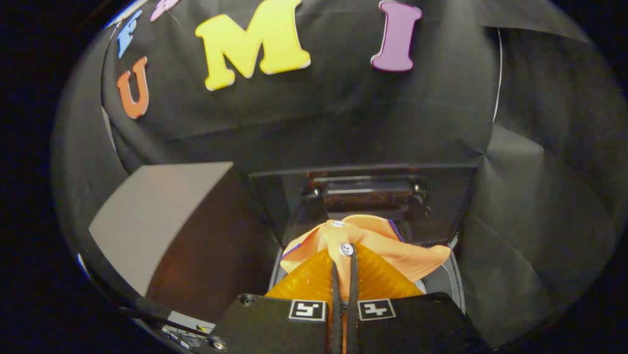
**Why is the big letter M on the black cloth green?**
It's yellow, not green.

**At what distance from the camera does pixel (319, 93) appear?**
About 558 mm from the camera.

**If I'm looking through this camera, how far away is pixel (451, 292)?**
235 mm from the camera.

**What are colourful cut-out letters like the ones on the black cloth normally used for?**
Spelling out words

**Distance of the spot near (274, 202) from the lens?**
Approximately 316 mm.

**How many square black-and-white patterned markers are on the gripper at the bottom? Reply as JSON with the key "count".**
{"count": 2}

